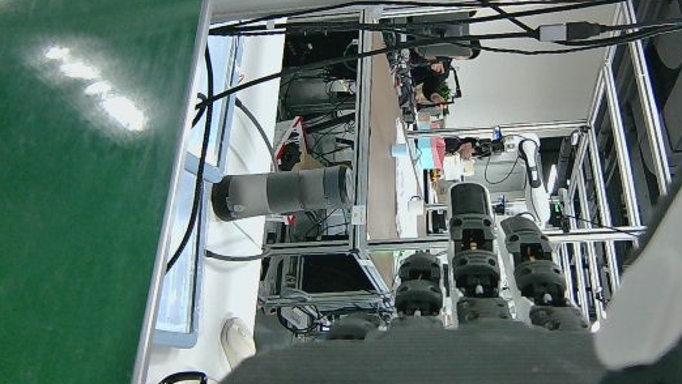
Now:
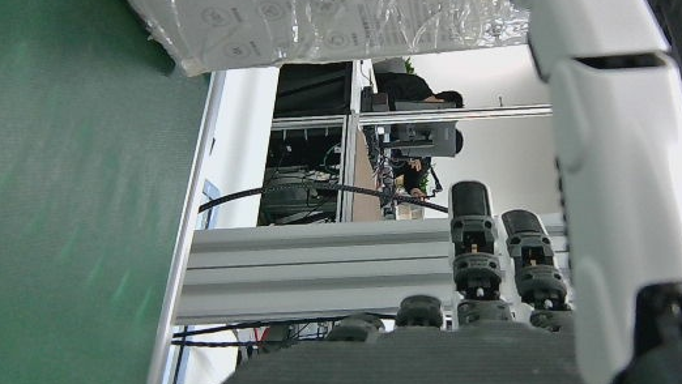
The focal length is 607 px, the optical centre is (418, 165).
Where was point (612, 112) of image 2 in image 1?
moved
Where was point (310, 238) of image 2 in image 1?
out of view
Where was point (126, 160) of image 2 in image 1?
out of view
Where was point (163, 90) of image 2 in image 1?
out of view
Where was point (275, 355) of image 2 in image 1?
on the gripper
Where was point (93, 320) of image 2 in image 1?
out of view
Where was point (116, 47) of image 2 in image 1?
out of view
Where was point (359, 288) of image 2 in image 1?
out of view
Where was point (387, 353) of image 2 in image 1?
on the gripper
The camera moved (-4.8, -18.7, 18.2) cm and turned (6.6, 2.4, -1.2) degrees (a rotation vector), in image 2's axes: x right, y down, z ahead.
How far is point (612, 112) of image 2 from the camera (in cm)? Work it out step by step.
In image 1: it moved, so can't triangulate
Depth ≈ 7.7 cm
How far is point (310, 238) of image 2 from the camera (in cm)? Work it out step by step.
In image 1: out of view, so can't triangulate
Depth ≈ 41.3 cm
